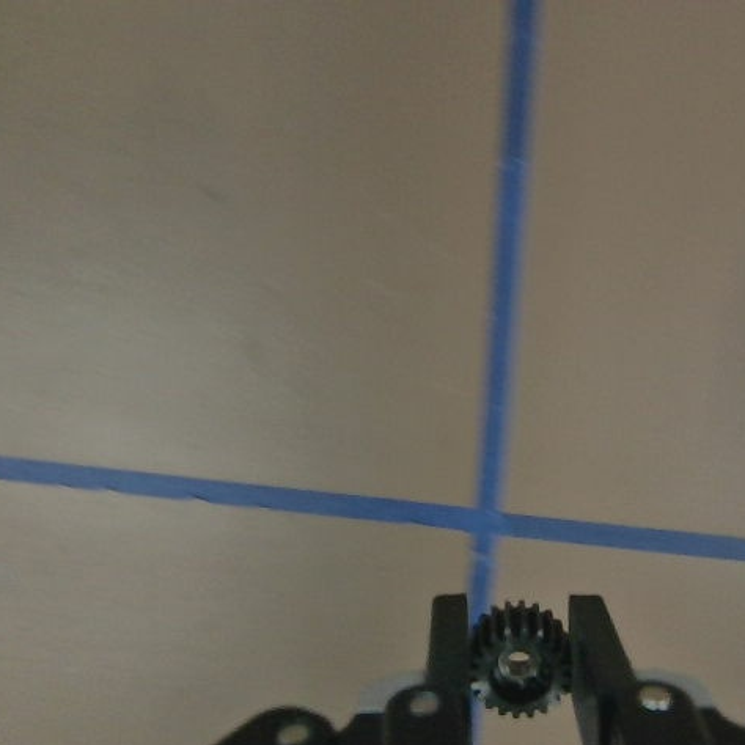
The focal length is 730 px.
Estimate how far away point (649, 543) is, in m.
0.29
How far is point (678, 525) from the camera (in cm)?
29.1
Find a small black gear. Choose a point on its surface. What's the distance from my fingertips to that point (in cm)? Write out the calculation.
Where the fingertips would meet: at (517, 640), depth ≈ 16.0 cm
Small black gear: at (521, 664), depth ≈ 14.2 cm
Forward = object depth - fingertip depth = 14.2 - 16.0 = -1.8 cm
Right of the fingertips ≈ -0.1 cm
Down from the fingertips ≈ -0.2 cm
Total distance = sqrt(forward^2 + right^2 + down^2) = sqrt((-1.8)^2 + (-0.1)^2 + (-0.2)^2) = 1.8 cm
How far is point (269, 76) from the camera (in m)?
0.26
